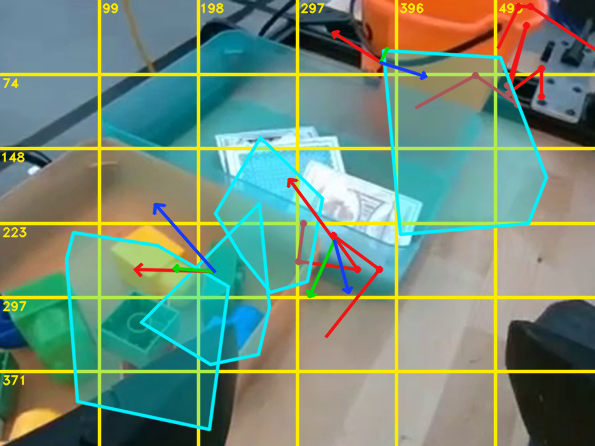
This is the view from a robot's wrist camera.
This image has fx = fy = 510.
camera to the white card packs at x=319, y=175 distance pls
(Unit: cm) 38.3
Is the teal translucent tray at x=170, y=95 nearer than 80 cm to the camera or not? yes
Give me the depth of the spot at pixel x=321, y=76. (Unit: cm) 47.5
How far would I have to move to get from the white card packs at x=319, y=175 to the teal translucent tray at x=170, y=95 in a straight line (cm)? 15.8
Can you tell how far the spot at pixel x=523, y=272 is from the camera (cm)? 38.6
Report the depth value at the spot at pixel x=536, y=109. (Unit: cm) 51.8
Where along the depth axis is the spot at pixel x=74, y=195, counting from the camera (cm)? 37.1
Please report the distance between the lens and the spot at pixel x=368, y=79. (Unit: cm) 45.2
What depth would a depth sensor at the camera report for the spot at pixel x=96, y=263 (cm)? 36.7
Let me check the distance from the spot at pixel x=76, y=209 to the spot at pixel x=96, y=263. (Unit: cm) 4.4
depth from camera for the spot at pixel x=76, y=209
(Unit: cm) 37.8
